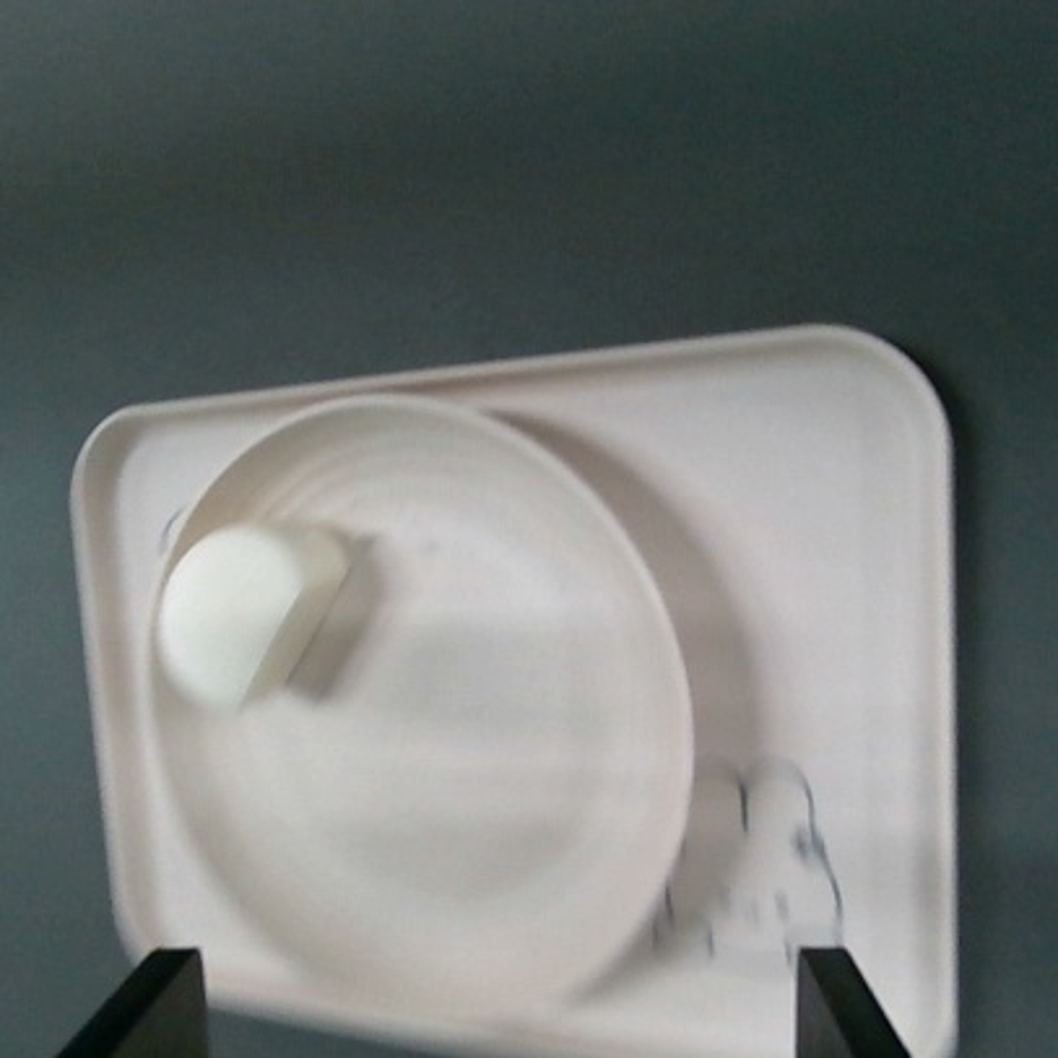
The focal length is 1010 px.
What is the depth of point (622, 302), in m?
0.294
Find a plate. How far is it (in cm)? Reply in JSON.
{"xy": [445, 817], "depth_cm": 33.8}
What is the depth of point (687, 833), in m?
0.305
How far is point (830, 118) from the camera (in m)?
0.266
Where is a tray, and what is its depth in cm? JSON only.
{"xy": [768, 466], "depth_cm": 28.1}
